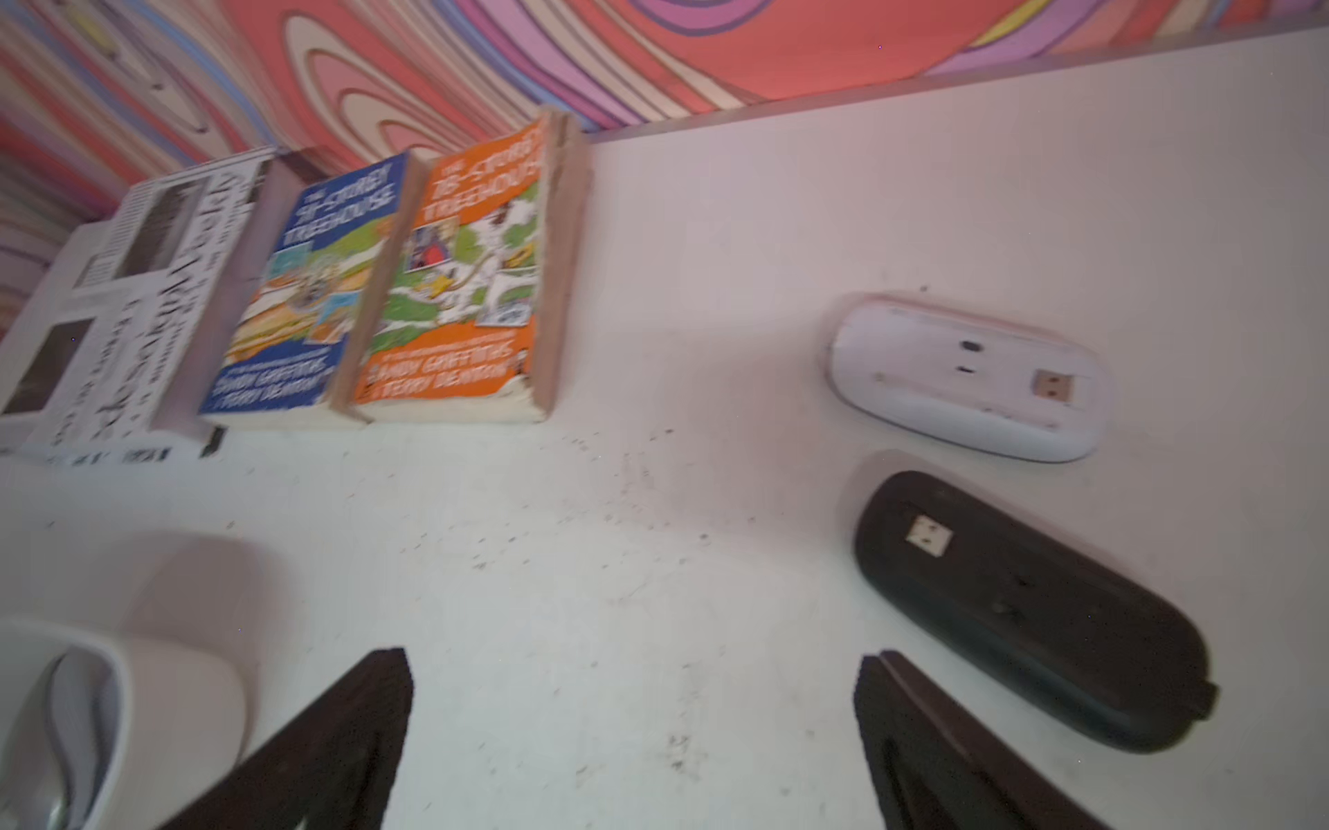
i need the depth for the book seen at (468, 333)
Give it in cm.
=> 28.3 centimeters
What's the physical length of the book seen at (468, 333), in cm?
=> 19.8 centimeters
